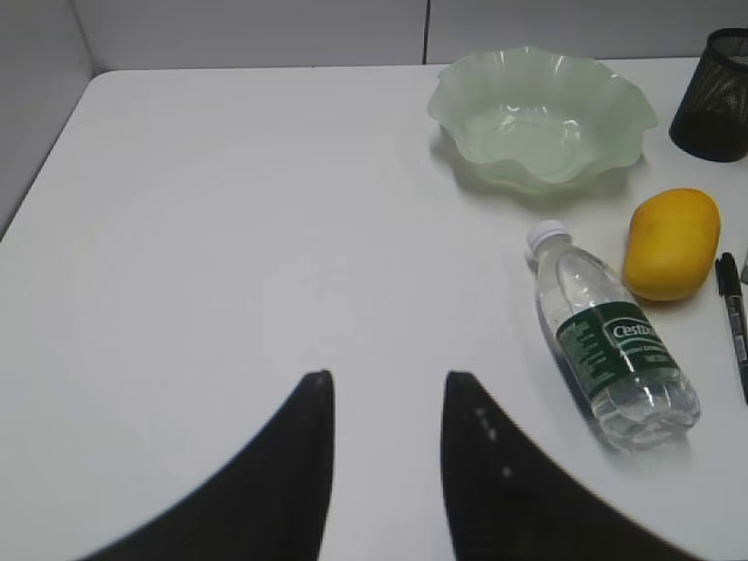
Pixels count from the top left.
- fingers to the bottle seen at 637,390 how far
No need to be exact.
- Roughly 0.28 metres.
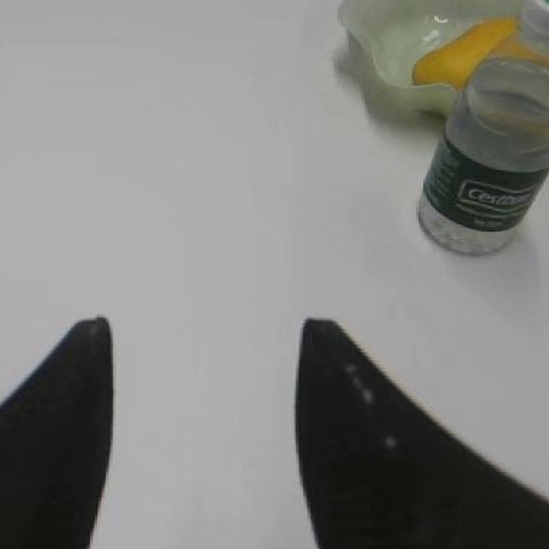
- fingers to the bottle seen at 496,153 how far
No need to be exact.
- Roughly 0.32 metres.
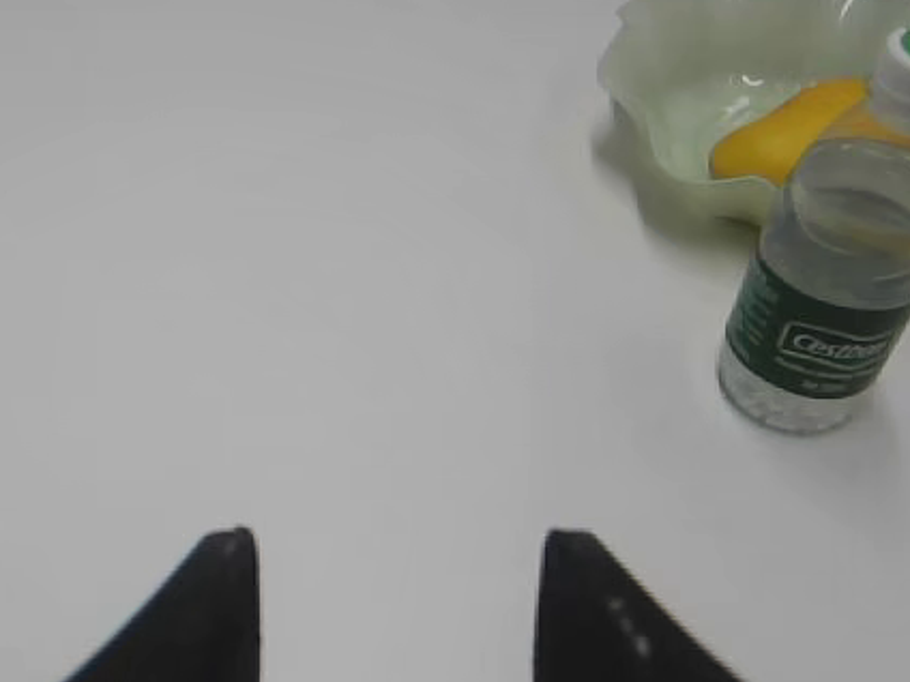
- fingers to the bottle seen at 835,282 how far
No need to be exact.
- Roughly 0.32 metres.
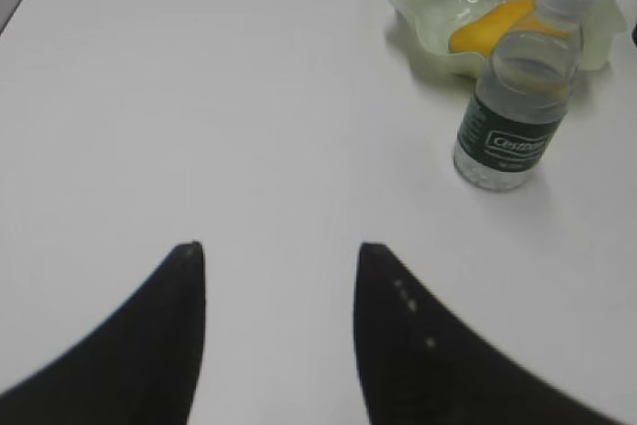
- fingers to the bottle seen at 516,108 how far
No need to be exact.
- Roughly 0.32 metres.
